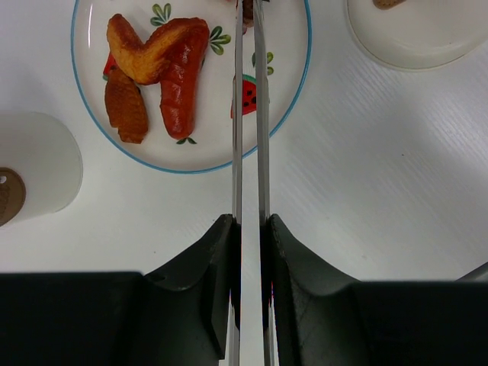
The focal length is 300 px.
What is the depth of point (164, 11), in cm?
24.9
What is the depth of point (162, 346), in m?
0.036
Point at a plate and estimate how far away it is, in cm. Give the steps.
Location: (203, 152)
Edges: (78, 86), (231, 86)
Apparent size = 231 - 78 = 153 px
Actual size ≈ 13.8 cm
Depth = focal length · actual size / apparent size = 300 · 13.8 / 153 = 27.1 cm
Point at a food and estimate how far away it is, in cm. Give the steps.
Location: (124, 102)
Edges: (114, 66), (135, 143)
Apparent size = √((135 - 114)² + (143 - 66)²) = 80 px
Actual size ≈ 7.1 cm
Depth = focal length · actual size / apparent size = 300 · 7.1 / 80 = 26.6 cm
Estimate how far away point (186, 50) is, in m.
0.223
